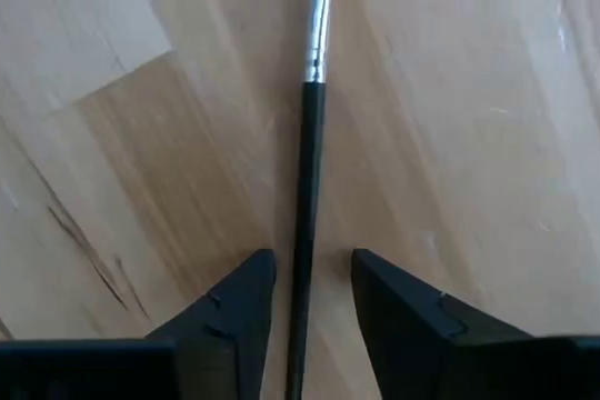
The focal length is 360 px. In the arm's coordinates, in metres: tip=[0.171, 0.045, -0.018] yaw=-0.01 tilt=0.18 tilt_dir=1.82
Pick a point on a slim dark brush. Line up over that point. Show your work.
Slim dark brush: at (308, 167)
Where the gripper would land: (317, 262)
Gap right in the picture ≈ -0.003 m
Gap up in the picture ≈ 0.029 m
Picture right, in the arm's axes = (cos(yaw), sin(yaw)) = (cos(-0.01), sin(-0.01)) = (1.000, -0.010)
Picture up, in the arm's axes = (-sin(yaw), cos(yaw)) = (0.010, 1.000)
Move = gap right × picture right + gap up × picture up = -0.003 × (1.000, -0.010) + 0.029 × (0.010, 1.000) = (-0.003, 0.029) m
Goal = tip + move = (0.171, 0.045) + (-0.003, 0.029) = (0.168, 0.074) m
Distance to move = √((-0.003)² + 0.029²) = 0.029 m
Lined up before the move (within 0.02 m)? 0.029 ≥ 0.02, so no
